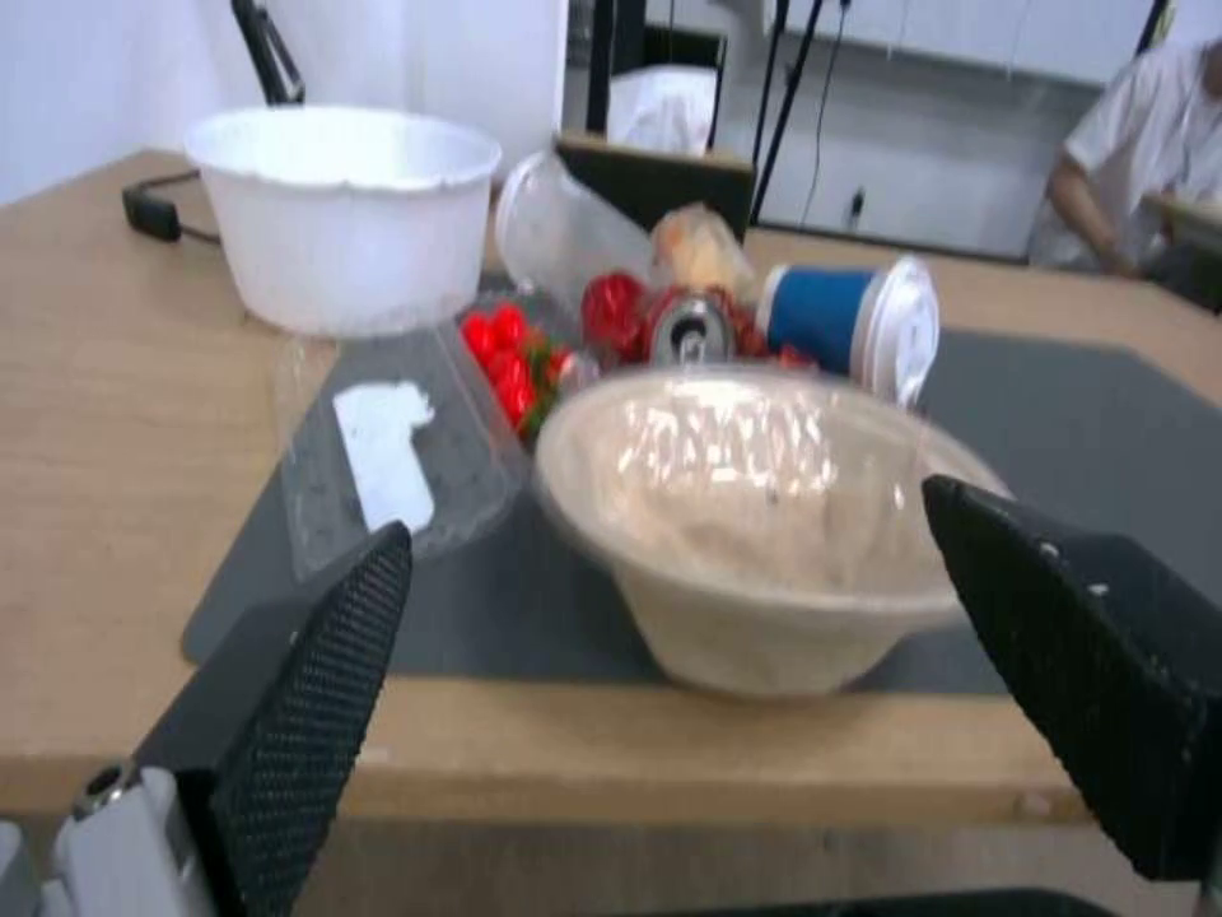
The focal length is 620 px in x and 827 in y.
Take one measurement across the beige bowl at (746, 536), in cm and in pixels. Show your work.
Real size ≈ 13.9 cm
Opposite edges: (694, 682), (804, 374)
Apparent size = sqrt((804 - 694)^2 + (682 - 374)^2) = 327 px
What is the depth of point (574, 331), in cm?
45.2
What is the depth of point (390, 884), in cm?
90.5
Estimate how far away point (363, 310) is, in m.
0.426
